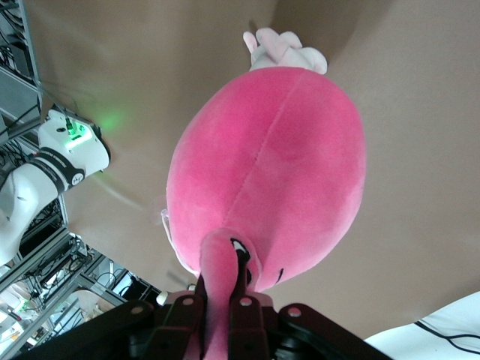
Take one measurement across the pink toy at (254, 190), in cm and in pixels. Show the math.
Physical size ≈ 14.6 cm
Edge pixels: (184, 263), (346, 96)
Size in the image = √((346 - 184)² + (263 - 96)²) = 233 px
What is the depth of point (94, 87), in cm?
73.0
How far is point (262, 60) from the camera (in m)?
0.404
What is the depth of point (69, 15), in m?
0.625
